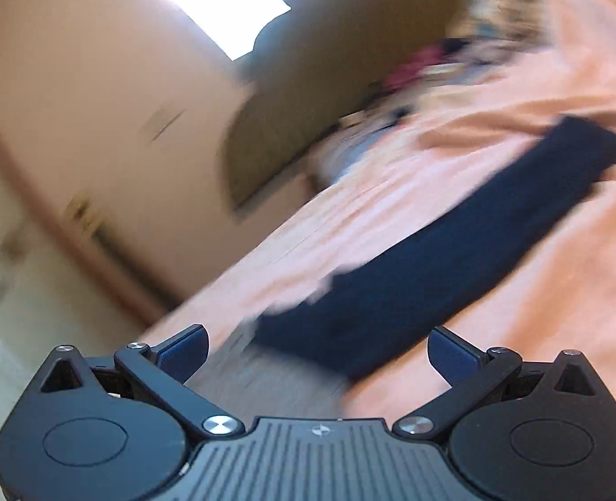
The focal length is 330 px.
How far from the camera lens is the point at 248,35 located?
46.31 inches

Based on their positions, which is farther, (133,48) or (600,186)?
(133,48)

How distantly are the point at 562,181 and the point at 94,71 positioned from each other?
1.658m

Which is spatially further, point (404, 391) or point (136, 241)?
point (136, 241)

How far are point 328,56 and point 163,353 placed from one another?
137.1 cm

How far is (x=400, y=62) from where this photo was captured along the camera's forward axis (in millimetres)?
1216

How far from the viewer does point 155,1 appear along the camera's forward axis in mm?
1043

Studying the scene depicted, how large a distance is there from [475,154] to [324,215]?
28.1 cm

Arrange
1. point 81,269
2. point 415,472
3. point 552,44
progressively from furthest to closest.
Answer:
point 81,269 → point 552,44 → point 415,472

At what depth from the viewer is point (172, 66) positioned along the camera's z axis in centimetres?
116.9

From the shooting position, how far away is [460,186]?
33.2cm

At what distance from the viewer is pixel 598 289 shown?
0.461ft

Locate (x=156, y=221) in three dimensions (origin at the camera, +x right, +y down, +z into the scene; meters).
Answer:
(-0.675, -0.129, 1.372)

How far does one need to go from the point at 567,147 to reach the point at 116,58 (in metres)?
1.589

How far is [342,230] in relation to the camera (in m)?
0.465

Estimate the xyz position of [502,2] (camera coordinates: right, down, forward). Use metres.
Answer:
(0.574, -0.748, 0.656)

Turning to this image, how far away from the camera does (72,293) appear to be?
4.084ft

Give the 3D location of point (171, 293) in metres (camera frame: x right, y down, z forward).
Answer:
(-0.573, 0.181, 1.305)

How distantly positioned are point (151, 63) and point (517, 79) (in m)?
1.367

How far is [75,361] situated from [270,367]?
0.277m

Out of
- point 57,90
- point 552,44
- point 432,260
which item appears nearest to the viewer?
point 432,260

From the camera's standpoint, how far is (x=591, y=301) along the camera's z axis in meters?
0.140
